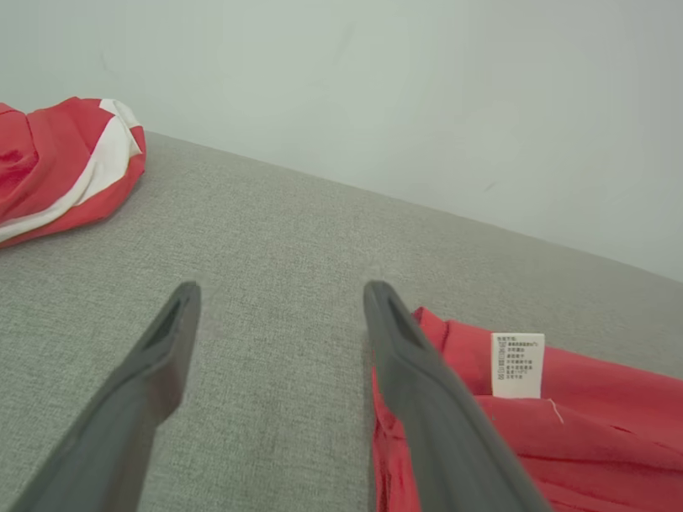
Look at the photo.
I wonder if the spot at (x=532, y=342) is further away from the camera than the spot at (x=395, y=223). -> no
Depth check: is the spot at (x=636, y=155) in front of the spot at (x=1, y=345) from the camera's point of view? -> no
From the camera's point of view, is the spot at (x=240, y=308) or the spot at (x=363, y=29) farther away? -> the spot at (x=363, y=29)
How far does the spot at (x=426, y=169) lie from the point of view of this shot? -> 62.7 cm
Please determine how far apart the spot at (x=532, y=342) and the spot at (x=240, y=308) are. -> 14.8 cm
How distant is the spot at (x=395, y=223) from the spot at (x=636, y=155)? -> 44.0 cm
